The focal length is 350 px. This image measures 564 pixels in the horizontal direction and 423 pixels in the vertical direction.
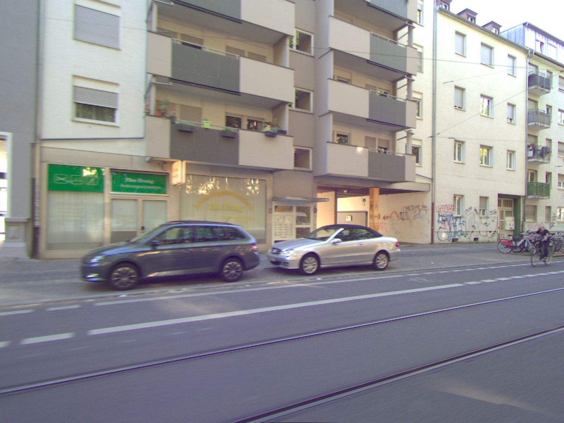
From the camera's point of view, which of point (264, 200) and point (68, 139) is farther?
point (264, 200)

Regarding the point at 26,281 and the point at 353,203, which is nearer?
the point at 26,281

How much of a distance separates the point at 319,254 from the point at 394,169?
9.63m

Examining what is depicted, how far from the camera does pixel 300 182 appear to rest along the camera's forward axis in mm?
16960

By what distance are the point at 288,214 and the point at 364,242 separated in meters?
6.15

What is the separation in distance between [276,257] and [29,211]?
852 centimetres

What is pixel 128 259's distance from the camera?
7747mm

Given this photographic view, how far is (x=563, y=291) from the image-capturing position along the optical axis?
706 centimetres

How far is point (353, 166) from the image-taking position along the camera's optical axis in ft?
54.3

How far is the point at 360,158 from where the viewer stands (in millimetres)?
16769

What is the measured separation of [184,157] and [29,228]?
5504mm

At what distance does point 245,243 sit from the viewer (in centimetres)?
916

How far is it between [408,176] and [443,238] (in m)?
5.98

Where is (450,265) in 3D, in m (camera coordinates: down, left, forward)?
(1.90, -6.14, 12.28)

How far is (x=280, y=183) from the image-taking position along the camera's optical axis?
16.5 m

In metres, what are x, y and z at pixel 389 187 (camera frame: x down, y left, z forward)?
(-1.39, -6.43, 20.49)

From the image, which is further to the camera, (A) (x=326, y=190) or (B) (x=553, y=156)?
(B) (x=553, y=156)

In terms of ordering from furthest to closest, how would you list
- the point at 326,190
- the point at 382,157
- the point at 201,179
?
the point at 326,190
the point at 382,157
the point at 201,179

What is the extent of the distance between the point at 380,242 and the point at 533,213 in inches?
925

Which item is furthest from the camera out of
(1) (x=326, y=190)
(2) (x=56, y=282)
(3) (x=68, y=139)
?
(1) (x=326, y=190)

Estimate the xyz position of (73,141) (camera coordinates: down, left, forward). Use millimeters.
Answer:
(-2339, 7253, 12549)

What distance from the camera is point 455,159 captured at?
73.9ft

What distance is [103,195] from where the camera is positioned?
42.6 ft
